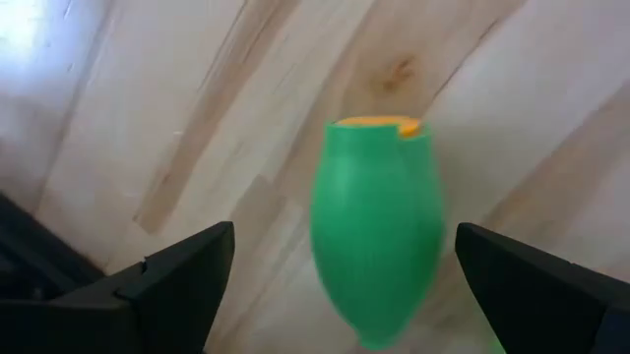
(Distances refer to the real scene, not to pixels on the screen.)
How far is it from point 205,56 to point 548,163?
5.85 inches

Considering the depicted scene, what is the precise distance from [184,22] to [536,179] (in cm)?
16.1

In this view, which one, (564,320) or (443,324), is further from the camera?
(443,324)

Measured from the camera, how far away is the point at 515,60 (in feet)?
0.384

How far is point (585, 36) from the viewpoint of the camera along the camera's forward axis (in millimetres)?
111

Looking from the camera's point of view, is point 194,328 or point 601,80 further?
point 601,80

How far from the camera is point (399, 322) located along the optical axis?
10.7 centimetres

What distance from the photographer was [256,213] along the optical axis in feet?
0.508

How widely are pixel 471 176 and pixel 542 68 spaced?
47 millimetres

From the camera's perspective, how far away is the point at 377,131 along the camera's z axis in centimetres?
8.7

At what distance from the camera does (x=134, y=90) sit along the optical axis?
0.490ft

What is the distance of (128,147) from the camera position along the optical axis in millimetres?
159

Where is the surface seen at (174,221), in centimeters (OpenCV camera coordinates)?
(-7.4, 2.2, 16.5)

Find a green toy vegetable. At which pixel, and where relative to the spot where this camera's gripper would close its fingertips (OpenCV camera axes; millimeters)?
(379, 236), offset (7, -3, -19)

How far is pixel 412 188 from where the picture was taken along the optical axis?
0.091 metres

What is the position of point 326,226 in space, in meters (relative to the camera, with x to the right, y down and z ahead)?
(0.003, 0.014, 0.098)

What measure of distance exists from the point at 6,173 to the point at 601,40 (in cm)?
28.7

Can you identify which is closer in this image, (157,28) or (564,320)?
(564,320)
